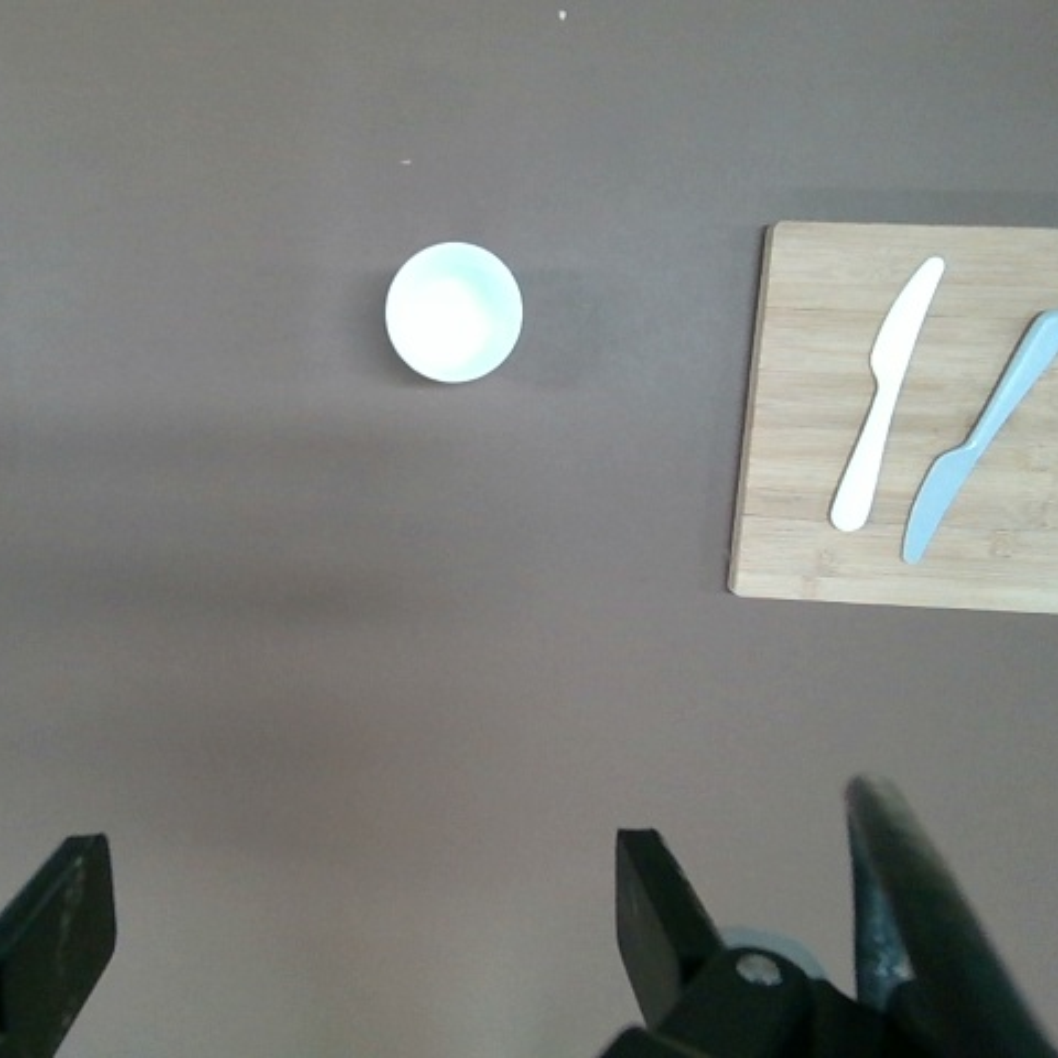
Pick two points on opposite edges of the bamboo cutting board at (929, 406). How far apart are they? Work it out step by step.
True size ≈ 23.6 cm
Endpoints: (924, 605), (934, 228)
Size in pixels = √((934 − 924)² + (605 − 228)²) = 377 px
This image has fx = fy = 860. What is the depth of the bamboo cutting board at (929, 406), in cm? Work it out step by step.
Distance = focal length × true size / size in pixels = 860 × 23.6 / 377 = 53.8 cm
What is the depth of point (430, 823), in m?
0.62
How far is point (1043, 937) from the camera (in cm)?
60.7
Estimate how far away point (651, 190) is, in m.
0.53
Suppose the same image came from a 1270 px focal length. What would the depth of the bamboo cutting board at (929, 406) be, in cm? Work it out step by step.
Distance = focal length × true size / size in pixels = 1270 × 23.6 / 377 = 79.5 cm
